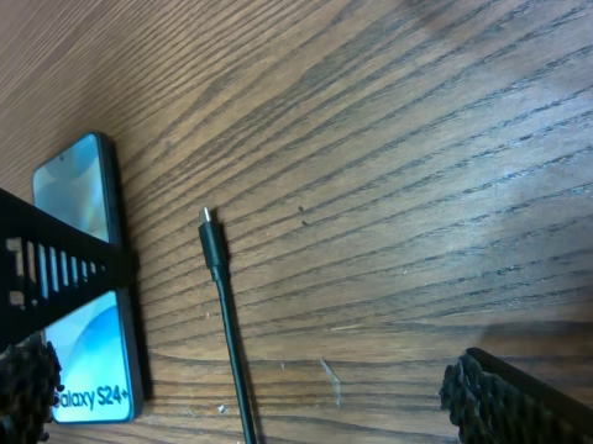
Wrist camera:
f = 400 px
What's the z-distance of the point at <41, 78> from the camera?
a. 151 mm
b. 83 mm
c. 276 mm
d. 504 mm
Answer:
c. 276 mm
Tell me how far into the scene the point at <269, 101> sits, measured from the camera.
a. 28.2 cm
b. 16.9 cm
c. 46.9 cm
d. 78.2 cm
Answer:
b. 16.9 cm
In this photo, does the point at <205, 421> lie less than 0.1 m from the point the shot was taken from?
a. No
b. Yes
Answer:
a. No
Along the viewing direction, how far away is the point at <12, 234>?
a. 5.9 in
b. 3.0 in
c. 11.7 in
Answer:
a. 5.9 in
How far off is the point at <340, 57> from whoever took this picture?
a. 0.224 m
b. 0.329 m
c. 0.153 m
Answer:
c. 0.153 m
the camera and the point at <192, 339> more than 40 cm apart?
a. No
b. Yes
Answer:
a. No
